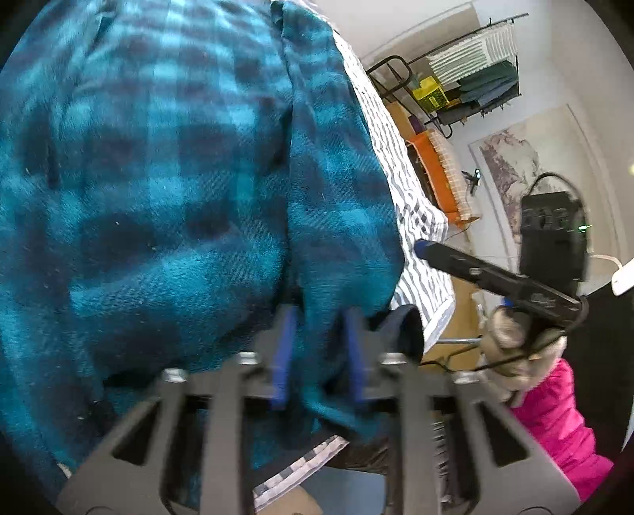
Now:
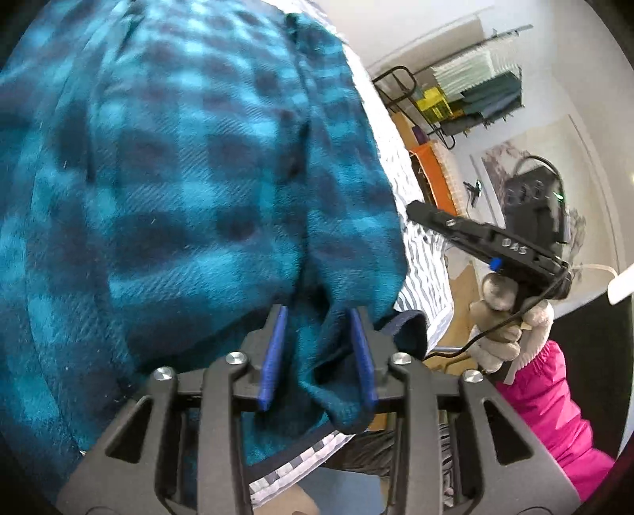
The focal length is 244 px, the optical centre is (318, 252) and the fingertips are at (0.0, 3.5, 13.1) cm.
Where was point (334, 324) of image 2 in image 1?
[324, 326]
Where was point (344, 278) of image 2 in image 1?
[332, 276]
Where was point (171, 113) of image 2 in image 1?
[143, 107]
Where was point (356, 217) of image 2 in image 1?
[344, 208]
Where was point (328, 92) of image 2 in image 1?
[314, 77]
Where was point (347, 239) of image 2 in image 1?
[335, 233]
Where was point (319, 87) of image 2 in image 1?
[305, 72]
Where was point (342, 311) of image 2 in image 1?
[331, 313]
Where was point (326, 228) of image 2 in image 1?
[311, 221]
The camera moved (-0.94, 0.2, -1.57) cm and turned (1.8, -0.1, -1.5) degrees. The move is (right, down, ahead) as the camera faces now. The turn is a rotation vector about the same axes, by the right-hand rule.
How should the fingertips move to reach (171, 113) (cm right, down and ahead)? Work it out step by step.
Same point in image 1: (143, 107)
Lens distortion: too large to triangulate
Estimated depth: about 11.3 cm
Right of the camera: about -9.1 cm
Down from the camera: about -8.6 cm
Offset = (right, down, depth) - fingertips = (-9.1, -8.6, 11.3) - (0.0, 3.5, 13.1) = (-9.1, -12.1, -1.8) cm
Between the fingers? no
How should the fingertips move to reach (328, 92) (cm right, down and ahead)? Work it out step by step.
Same point in image 1: (314, 77)
Lens distortion: too large to triangulate
Estimated depth: about 23.5 cm
Right of the camera: about 1.2 cm
Down from the camera: about -18.2 cm
Offset = (right, down, depth) - fingertips = (1.2, -18.2, 23.5) - (0.0, 3.5, 13.1) = (1.2, -21.7, 10.4) cm
Between the fingers? no
